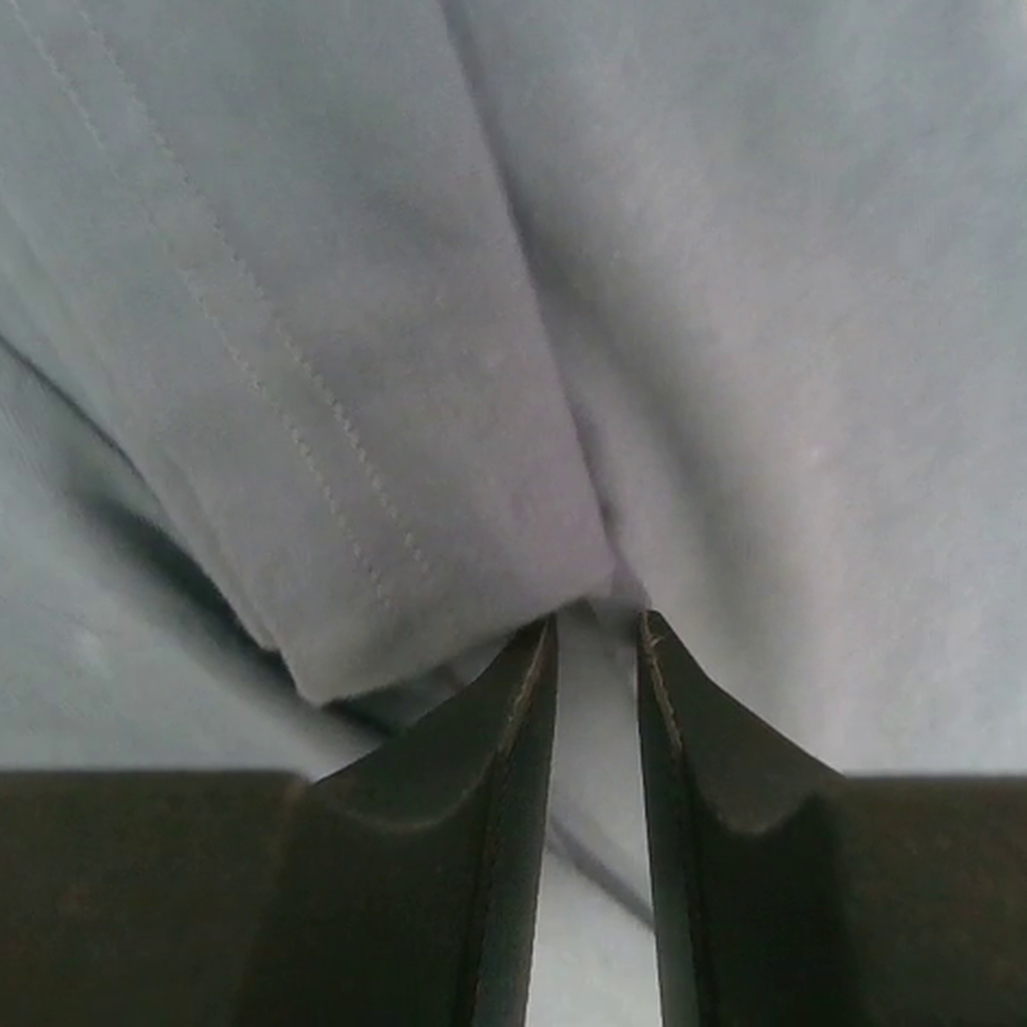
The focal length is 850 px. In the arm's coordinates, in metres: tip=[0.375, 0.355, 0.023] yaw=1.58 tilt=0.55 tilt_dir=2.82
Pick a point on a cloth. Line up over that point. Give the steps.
Cloth: pixel (365, 331)
Going straight down, the gripper lands at: (591, 618)
Error right in the picture ≈ -0.034 m
Error up in the picture ≈ 0.052 m
Picture right, in the arm's axes = (cos(yaw), sin(yaw)) = (cos(1.58), sin(1.58)) = (-0.009, 1.000)
Picture up, in the arm's axes = (-sin(yaw), cos(yaw)) = (-1.000, -0.009)
Move = error right · picture right + error up · picture up = -0.034 · (-0.009, 1.000) + 0.052 · (-1.000, -0.009) = (-0.052, -0.034) m
Target = tip + move = (0.375, 0.355) + (-0.052, -0.034) = (0.323, 0.321) m
Distance to move = √((-0.052)² + (-0.034)²) = 0.062 m
Lined up to begin with (within 0.02 m)? 0.062 ≥ 0.02, so no
